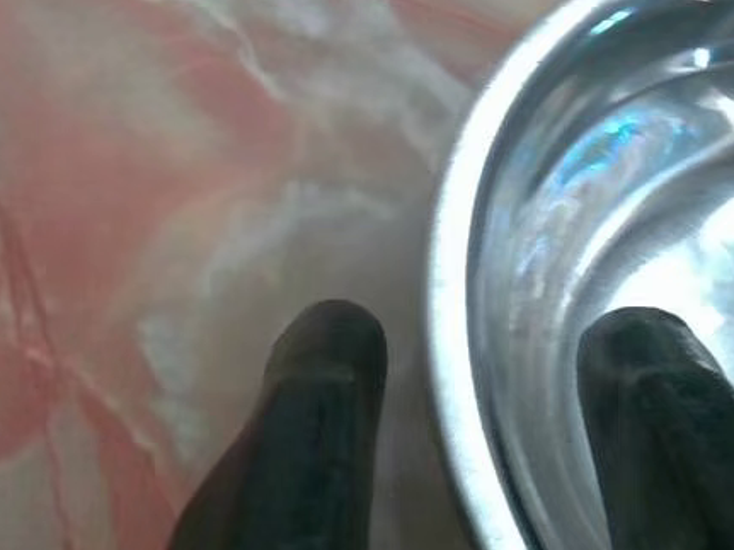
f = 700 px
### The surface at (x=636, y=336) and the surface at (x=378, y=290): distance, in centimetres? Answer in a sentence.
The 3D distance between the surface at (x=636, y=336) and the surface at (x=378, y=290) comes to 6.0 cm.

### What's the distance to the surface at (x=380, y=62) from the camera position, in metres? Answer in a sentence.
The surface at (x=380, y=62) sits 0.165 m from the camera.

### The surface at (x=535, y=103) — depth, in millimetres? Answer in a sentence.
From the lens, the surface at (x=535, y=103) is about 115 mm away.

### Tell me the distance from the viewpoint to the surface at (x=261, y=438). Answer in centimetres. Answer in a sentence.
In camera coordinates, the surface at (x=261, y=438) has a depth of 6.9 cm.

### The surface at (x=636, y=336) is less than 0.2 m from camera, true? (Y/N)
Y.

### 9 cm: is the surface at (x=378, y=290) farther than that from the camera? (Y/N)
Y.

